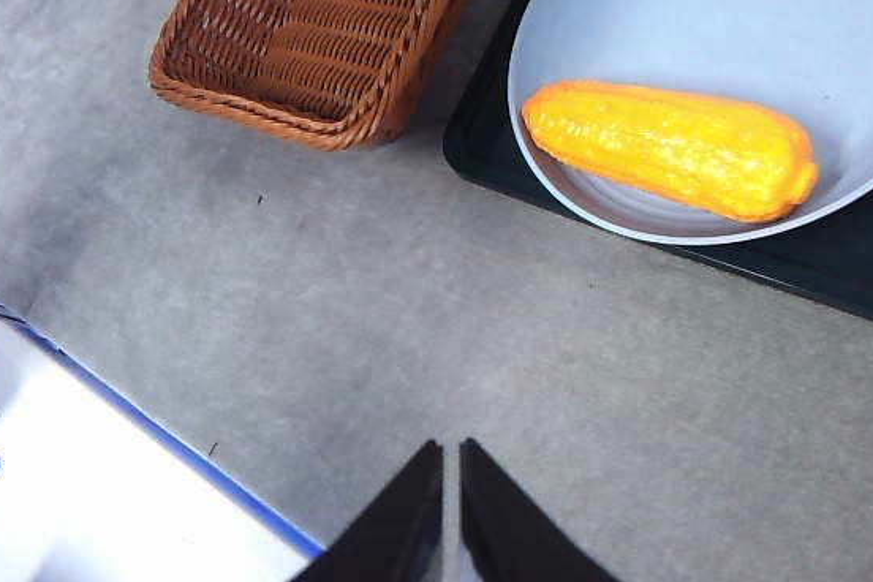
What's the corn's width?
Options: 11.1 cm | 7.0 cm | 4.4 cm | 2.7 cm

4.4 cm

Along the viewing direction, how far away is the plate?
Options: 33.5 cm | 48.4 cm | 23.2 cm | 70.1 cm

33.5 cm

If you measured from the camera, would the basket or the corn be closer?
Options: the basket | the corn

the corn

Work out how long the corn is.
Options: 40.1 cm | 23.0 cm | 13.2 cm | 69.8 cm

13.2 cm

